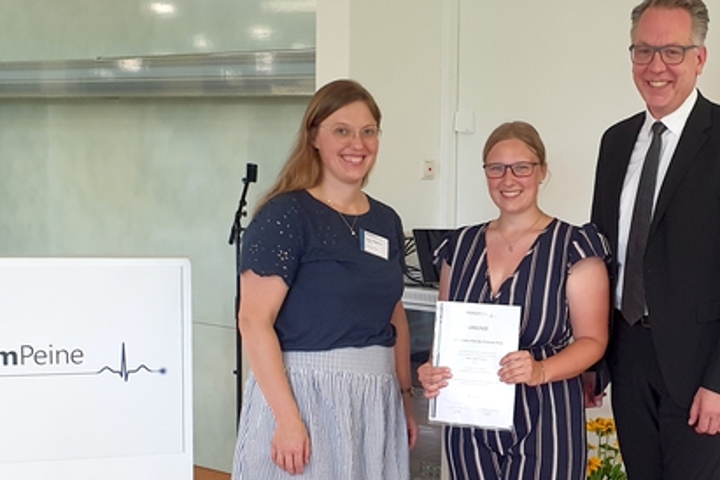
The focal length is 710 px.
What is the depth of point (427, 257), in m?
2.69
